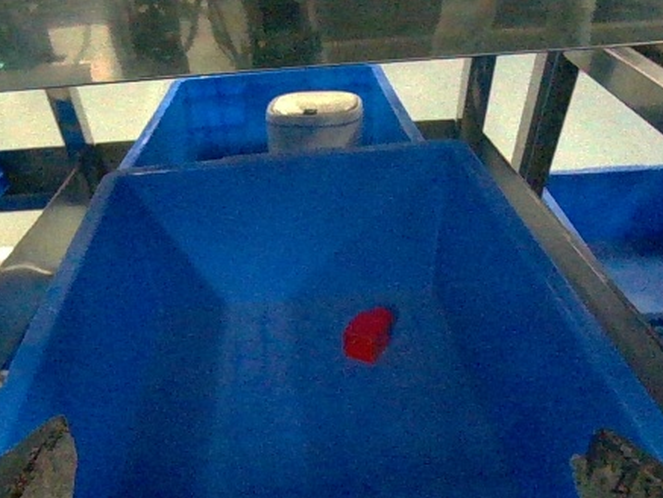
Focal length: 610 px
red block pixel	column 367, row 333
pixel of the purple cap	Not in frame
